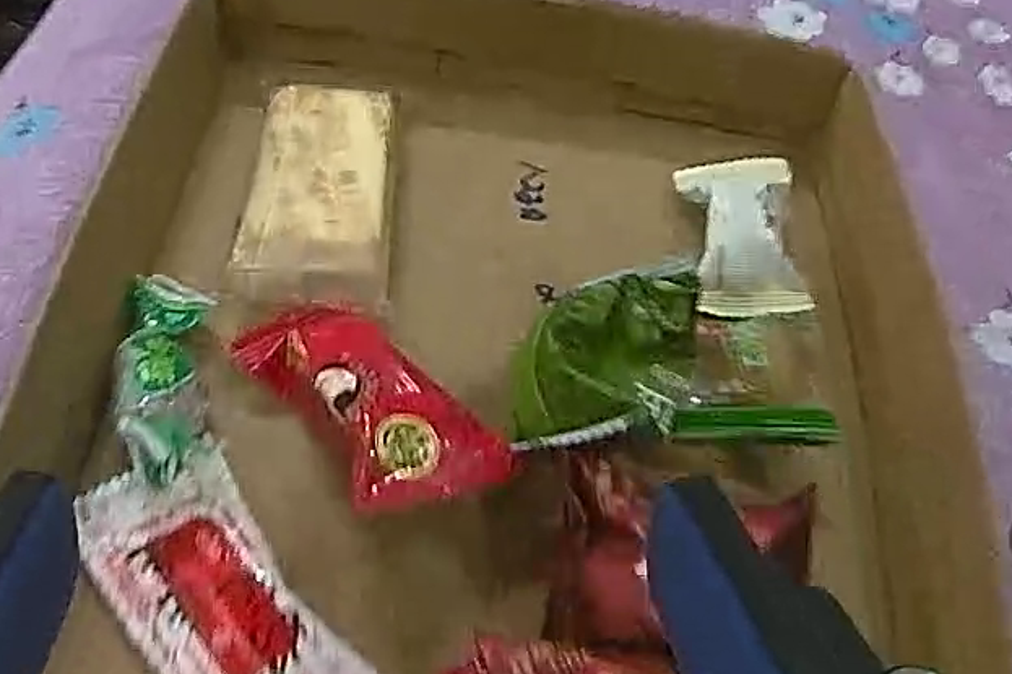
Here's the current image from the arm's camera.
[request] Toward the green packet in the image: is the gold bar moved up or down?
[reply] down
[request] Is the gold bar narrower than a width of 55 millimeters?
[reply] yes
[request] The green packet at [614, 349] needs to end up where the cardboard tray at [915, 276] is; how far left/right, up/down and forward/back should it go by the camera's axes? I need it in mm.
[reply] right: 88 millimeters, up: 14 millimeters, forward: 18 millimeters
